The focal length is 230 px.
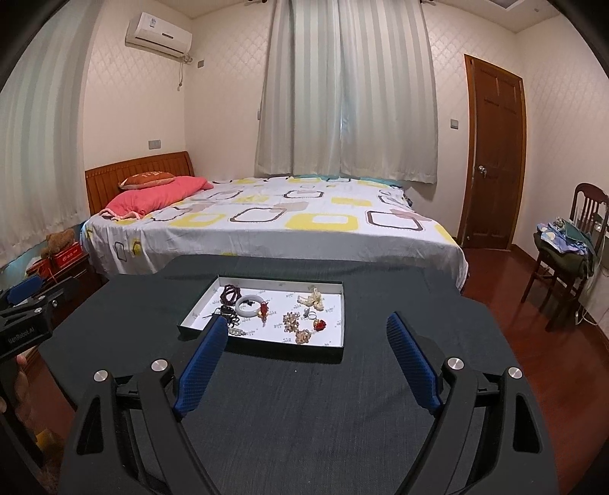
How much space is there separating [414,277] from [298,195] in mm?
906

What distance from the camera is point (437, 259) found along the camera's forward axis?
0.70 meters

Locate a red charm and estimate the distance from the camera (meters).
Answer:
(319, 325), 0.454 meters

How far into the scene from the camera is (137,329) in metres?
0.42

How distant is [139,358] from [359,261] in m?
0.67

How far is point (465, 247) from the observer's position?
2.06 m

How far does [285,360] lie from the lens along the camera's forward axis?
15.11 inches

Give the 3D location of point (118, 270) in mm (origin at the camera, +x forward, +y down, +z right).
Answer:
(977, 83, -1042)

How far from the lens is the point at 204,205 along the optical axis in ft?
4.05

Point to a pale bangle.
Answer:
(249,305)

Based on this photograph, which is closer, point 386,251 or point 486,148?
point 386,251

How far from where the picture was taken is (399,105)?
63.15 inches

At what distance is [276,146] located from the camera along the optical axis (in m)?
1.97

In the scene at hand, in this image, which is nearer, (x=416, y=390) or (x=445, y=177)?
(x=416, y=390)

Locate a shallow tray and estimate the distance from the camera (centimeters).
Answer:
(338,304), 52.4 centimeters

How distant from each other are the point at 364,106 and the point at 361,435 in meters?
2.13

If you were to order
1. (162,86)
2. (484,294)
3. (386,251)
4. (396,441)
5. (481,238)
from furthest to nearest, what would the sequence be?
1. (481,238)
2. (162,86)
3. (484,294)
4. (386,251)
5. (396,441)

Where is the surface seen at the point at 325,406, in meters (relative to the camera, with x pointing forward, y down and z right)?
(0.296, 0.226, 0.027)

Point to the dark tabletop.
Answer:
(304, 399)

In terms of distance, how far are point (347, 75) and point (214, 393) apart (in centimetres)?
224.2

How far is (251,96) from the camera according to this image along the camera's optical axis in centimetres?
185.1
